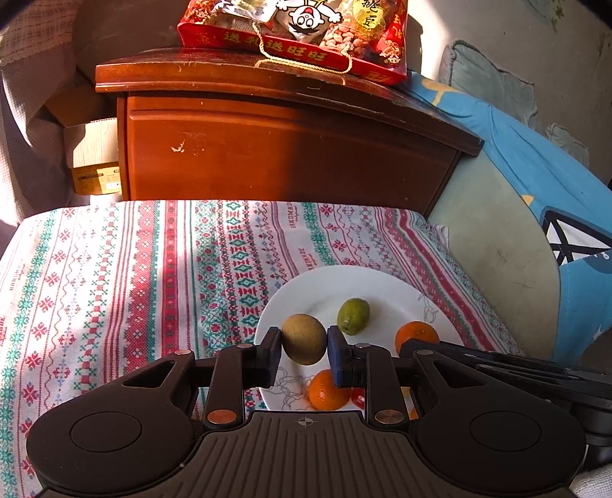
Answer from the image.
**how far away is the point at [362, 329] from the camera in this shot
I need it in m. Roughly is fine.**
About 0.24 meters.

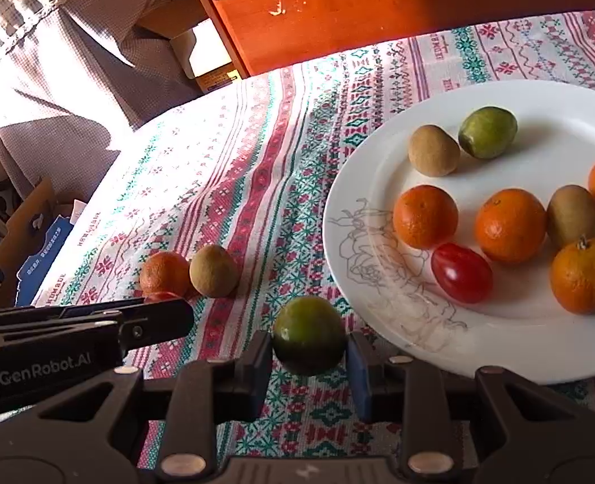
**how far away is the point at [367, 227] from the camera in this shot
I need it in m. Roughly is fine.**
About 0.21 meters.

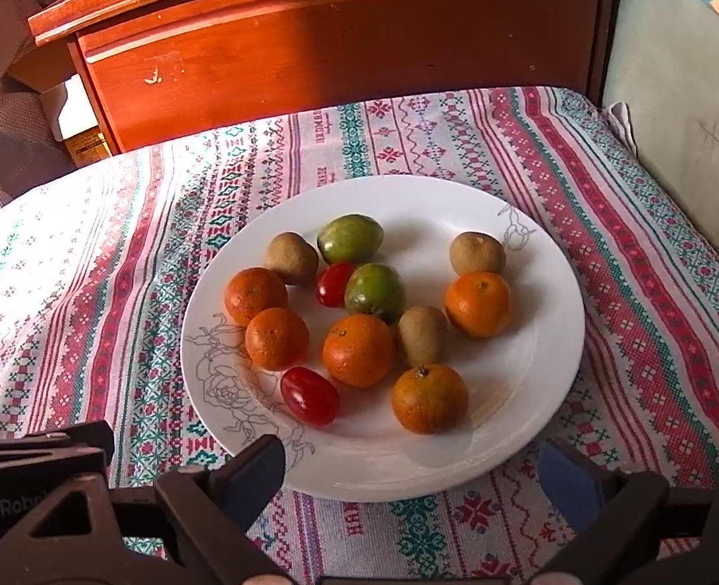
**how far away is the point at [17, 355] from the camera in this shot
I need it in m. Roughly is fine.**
About 0.27 meters.

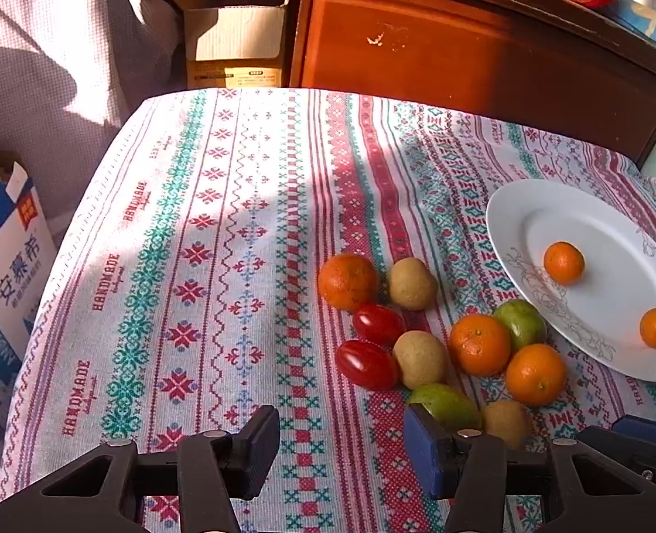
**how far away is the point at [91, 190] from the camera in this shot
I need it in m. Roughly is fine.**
About 0.28 meters.

